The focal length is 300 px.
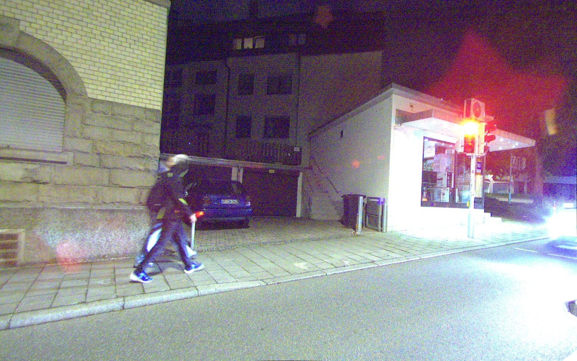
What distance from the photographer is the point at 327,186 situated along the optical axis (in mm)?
13685

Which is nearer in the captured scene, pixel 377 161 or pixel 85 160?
pixel 85 160

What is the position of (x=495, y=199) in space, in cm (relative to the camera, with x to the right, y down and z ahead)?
(1618, 128, 2343)

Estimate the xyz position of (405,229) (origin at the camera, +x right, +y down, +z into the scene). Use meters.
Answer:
(3.53, 1.37, 9.11)

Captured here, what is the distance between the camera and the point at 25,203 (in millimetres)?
4650

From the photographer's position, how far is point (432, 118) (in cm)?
846

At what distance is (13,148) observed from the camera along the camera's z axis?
457 cm

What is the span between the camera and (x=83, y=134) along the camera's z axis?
16.6ft

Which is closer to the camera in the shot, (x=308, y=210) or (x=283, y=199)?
(x=308, y=210)

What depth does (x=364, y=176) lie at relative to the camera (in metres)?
10.3

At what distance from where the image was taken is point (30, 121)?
4.89 m

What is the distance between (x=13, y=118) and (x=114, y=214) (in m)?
2.09

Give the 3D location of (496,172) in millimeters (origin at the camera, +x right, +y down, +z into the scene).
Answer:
(28641, -1350, 41187)

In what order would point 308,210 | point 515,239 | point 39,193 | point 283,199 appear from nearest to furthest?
point 39,193 → point 515,239 → point 308,210 → point 283,199

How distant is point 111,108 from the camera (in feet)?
17.2

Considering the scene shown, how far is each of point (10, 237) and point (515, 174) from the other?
58.2m

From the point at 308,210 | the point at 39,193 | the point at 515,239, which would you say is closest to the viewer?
the point at 39,193

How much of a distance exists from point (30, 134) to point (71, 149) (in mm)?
663

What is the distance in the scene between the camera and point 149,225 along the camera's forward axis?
13.4 feet

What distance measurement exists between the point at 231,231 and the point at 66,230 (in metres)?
3.71

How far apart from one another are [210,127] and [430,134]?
1361cm

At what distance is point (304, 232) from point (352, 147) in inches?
180

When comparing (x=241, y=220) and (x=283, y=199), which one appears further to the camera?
(x=283, y=199)
